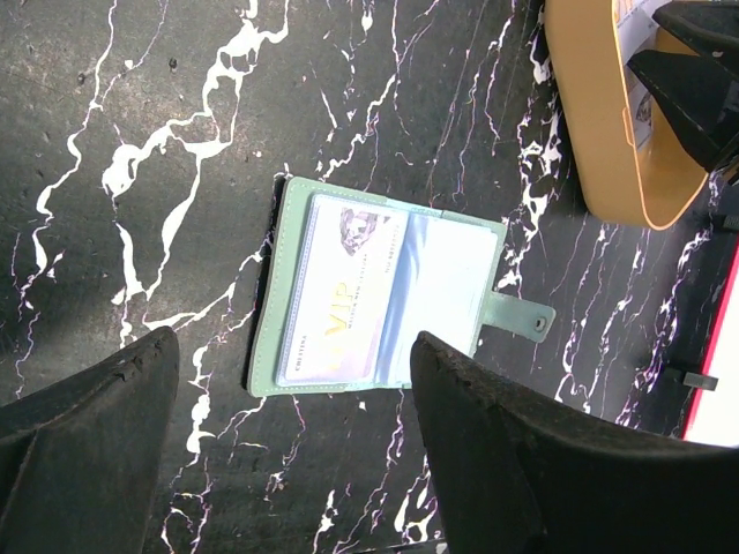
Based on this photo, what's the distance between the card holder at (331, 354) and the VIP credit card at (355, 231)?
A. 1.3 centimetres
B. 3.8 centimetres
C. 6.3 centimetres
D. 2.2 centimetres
C. 6.3 centimetres
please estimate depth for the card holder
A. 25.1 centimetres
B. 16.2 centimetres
A. 25.1 centimetres
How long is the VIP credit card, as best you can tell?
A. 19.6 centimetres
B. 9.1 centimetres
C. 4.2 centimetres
B. 9.1 centimetres
